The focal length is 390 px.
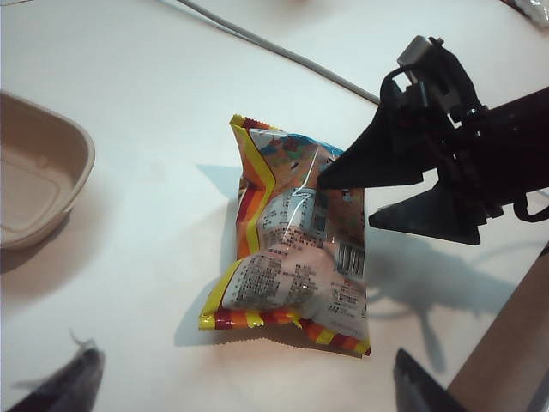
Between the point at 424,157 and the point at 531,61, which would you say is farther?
the point at 531,61

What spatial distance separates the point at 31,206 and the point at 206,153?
0.152m

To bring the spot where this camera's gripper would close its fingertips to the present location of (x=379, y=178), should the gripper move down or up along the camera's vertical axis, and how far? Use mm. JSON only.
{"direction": "up", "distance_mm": 56}

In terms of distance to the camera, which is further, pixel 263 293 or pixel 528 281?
pixel 528 281

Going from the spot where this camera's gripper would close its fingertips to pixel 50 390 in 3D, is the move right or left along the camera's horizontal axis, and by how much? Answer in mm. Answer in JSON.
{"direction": "left", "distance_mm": 38}

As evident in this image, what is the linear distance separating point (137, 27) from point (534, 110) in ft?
1.315

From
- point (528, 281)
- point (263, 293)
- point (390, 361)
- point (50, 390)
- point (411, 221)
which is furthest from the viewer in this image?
point (528, 281)

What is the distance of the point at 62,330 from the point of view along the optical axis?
0.898ft

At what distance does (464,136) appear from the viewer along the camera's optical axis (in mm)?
236

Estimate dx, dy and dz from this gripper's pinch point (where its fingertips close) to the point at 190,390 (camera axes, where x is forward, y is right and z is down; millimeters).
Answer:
(182, -55, 92)

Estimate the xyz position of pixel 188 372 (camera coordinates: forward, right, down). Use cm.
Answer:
(28.2, -6.7, 11.9)

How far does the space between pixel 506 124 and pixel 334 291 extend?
149 mm

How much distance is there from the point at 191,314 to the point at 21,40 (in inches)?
12.74

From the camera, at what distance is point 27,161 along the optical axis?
324 mm

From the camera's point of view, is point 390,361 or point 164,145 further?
point 164,145

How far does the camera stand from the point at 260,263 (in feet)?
0.839

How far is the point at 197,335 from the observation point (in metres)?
0.296

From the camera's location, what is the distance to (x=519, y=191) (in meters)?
0.234

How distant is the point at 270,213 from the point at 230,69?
235mm

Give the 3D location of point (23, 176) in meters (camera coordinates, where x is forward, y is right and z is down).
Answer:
(0.319, -0.211, -0.025)

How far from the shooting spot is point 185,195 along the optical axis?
1.152 ft

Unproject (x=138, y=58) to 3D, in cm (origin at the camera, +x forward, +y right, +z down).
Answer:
(41.6, -15.2, -15.8)

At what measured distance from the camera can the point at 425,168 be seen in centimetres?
22.8

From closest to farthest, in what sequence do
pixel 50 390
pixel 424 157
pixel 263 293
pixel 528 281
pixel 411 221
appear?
pixel 50 390
pixel 424 157
pixel 263 293
pixel 411 221
pixel 528 281

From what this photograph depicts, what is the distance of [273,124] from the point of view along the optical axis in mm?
422

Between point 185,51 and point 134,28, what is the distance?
0.061 m

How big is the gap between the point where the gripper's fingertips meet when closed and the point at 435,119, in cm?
17.7
